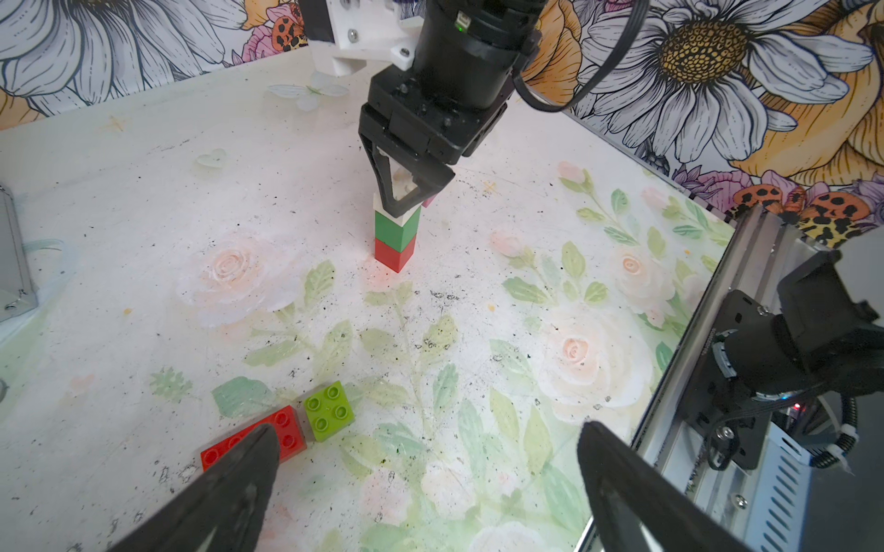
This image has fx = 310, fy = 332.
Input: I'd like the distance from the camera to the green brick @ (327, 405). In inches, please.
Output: 9.6
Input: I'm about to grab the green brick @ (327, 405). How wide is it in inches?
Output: 1.3
